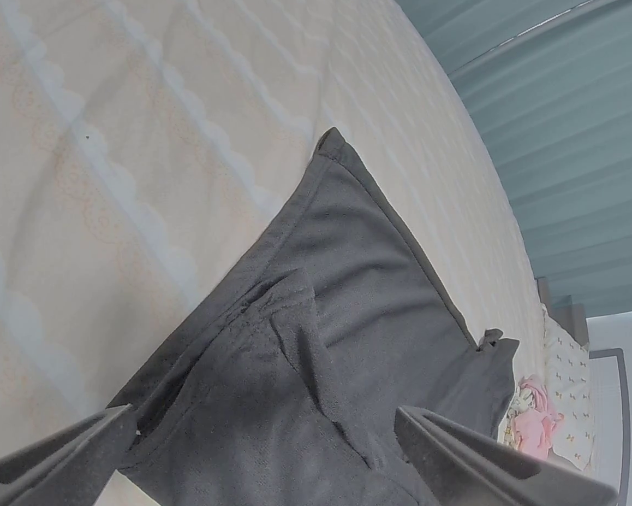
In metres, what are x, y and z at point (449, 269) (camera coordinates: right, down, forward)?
(0.193, 0.022, 0.398)

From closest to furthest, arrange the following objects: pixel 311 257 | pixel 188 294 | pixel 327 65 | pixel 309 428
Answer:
pixel 188 294, pixel 309 428, pixel 311 257, pixel 327 65

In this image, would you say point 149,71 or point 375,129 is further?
point 375,129

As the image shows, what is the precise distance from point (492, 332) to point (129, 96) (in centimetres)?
58.6

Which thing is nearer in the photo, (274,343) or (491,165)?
(274,343)

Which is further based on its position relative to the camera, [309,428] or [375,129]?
[375,129]

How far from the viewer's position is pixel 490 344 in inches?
17.30

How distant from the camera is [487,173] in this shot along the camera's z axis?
89.9cm

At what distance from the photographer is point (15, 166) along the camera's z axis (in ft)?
0.285

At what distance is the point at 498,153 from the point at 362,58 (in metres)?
1.297

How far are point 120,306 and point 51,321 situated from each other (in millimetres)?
33

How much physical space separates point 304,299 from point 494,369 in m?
0.444

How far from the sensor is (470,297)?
17.46 inches

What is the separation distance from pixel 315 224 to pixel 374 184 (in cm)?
9.6

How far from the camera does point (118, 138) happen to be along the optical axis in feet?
0.424

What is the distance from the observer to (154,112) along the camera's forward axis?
5.86 inches

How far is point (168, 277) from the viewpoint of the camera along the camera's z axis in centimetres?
13.2

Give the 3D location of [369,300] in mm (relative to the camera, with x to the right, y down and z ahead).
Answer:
(45, 39, 235)

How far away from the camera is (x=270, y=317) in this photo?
0.538 ft

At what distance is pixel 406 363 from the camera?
256 millimetres

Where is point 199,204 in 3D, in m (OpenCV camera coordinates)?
(-0.067, -0.029, 0.156)

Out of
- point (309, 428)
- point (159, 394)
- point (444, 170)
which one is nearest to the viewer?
point (159, 394)

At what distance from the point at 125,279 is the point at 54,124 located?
9.5cm
